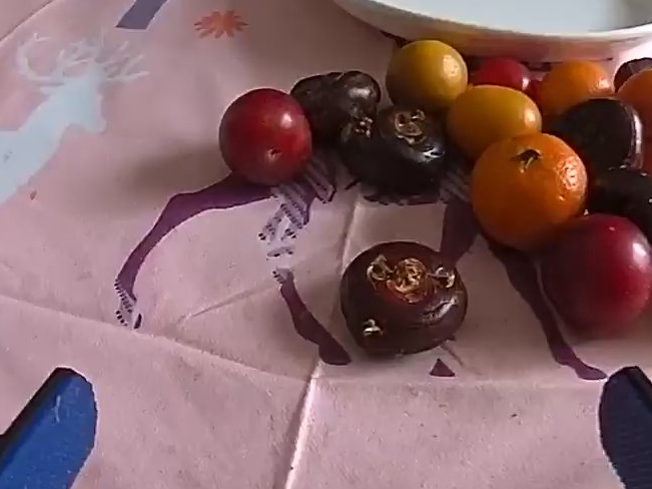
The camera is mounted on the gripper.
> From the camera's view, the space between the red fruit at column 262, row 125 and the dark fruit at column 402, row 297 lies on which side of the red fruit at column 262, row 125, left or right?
Right
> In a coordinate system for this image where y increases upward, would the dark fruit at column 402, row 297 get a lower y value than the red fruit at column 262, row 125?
Yes
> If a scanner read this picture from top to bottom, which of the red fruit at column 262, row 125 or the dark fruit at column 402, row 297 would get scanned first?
The red fruit
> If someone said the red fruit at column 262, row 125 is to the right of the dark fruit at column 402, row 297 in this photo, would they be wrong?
Yes
